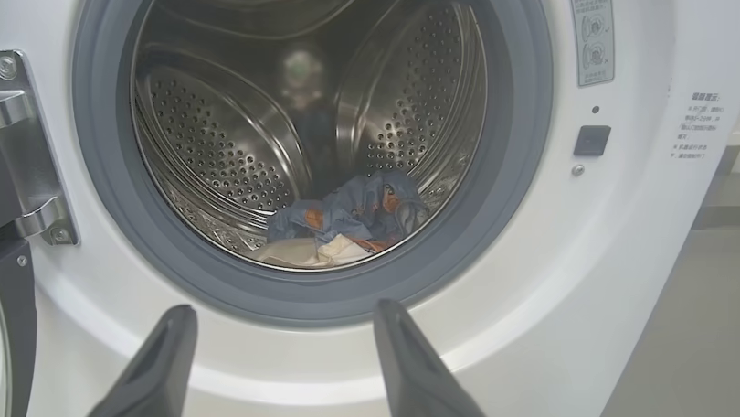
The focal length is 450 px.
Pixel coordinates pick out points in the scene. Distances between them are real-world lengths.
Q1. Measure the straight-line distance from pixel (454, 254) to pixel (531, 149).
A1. 0.101 m

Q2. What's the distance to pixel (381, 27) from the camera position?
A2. 0.632 m

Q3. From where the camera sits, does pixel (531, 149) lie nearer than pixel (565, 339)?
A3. yes

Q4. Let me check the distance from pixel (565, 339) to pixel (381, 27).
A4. 0.442 m

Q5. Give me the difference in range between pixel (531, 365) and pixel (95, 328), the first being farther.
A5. 0.088 m

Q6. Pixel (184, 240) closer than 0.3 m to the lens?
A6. no

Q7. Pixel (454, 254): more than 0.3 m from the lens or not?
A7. yes

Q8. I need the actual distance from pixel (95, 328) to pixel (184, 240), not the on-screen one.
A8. 0.105 m

